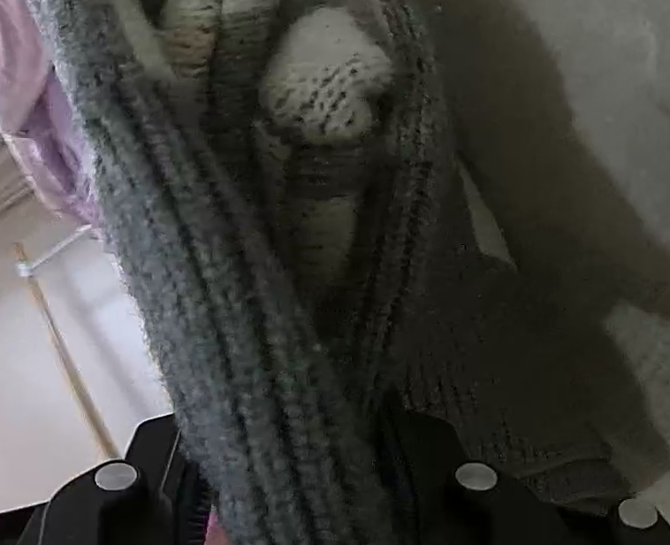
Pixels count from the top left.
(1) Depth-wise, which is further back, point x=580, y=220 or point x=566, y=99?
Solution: point x=580, y=220
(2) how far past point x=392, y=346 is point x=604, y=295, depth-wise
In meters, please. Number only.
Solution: 0.046
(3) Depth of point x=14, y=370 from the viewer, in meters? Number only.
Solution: 2.494
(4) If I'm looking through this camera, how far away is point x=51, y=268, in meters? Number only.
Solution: 2.894
